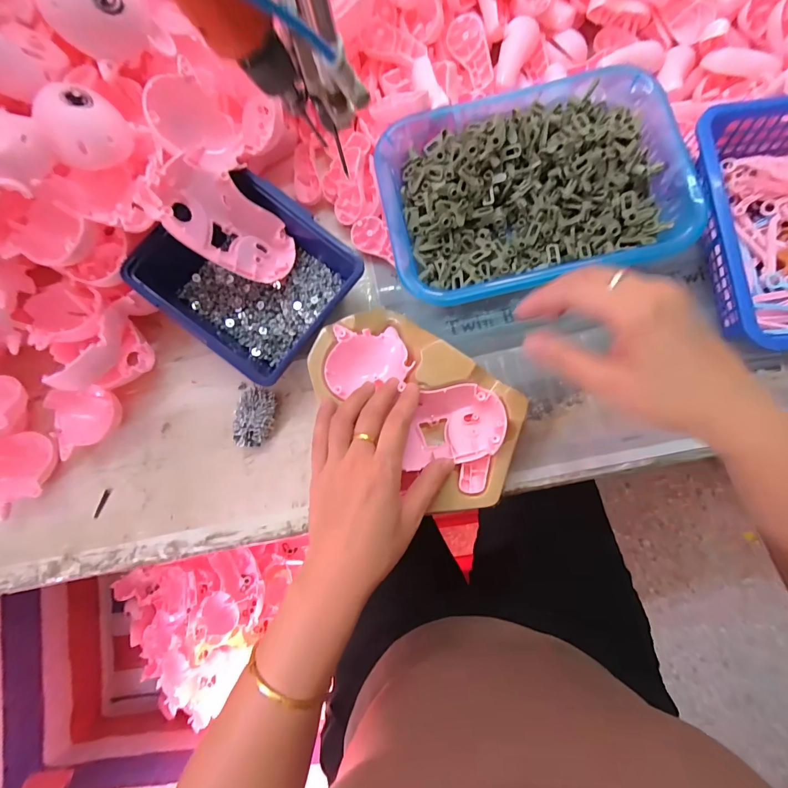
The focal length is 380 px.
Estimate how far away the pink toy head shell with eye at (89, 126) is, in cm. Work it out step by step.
Edges: (53, 82), (112, 167)
True span: about 7.7 cm
Span in pixels = sqrt((112 - 53)^2 + (167 - 82)^2) = 103 px
Distance = focal length * true span / span in pixels = 380 * 7.7 / 103 = 28.4 cm
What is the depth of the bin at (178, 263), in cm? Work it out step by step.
Edges: (155, 226), (309, 344)
True span: about 17.6 cm
Span in pixels = sqrt((309 - 155)^2 + (344 - 226)^2) = 194 px
Distance = focal length * true span / span in pixels = 380 * 17.6 / 194 = 34.5 cm
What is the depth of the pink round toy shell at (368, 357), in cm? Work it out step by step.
Edges: (324, 364), (415, 364)
True span: about 8.0 cm
Span in pixels = 415 - 324 = 91 px
Distance = focal length * true span / span in pixels = 380 * 8.0 / 91 = 33.4 cm
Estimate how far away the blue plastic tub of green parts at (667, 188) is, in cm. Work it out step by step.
Edges: (386, 225), (687, 150)
True span: about 28.0 cm
Span in pixels = sqrt((687 - 386)^2 + (225 - 150)^2) = 310 px
Distance = focal length * true span / span in pixels = 380 * 28.0 / 310 = 34.3 cm
